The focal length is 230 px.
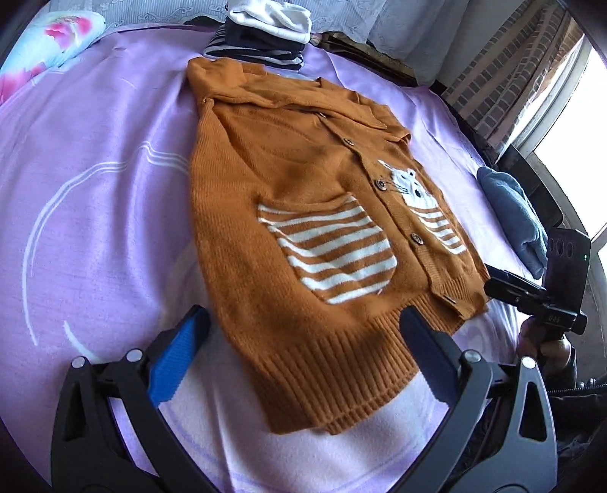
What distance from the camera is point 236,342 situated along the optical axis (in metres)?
0.088

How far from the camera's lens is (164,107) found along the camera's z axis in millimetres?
160

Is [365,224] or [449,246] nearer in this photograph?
[365,224]

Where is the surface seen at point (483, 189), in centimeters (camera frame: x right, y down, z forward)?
(43.8, -12.7, 43.2)

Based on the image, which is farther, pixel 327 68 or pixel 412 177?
pixel 327 68

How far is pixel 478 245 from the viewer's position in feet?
0.835

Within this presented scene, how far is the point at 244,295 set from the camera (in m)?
0.100

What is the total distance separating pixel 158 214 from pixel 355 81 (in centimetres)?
56.2

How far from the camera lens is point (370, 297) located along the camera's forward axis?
0.128 metres

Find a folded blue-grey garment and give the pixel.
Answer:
[516,216]

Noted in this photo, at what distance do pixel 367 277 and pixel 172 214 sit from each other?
120 millimetres

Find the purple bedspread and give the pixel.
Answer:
(95, 212)

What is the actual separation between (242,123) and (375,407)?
229 millimetres

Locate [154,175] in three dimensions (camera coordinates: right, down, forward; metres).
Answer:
(-0.094, -0.042, 0.121)

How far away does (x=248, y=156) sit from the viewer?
0.543 ft

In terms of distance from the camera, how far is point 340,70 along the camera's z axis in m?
0.472

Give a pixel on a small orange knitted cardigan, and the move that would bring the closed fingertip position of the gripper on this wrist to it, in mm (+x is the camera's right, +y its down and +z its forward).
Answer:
(288,182), offset (-11, -77, 32)

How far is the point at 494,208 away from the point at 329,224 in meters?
0.482

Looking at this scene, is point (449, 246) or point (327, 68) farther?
point (327, 68)

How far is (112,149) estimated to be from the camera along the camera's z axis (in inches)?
4.43
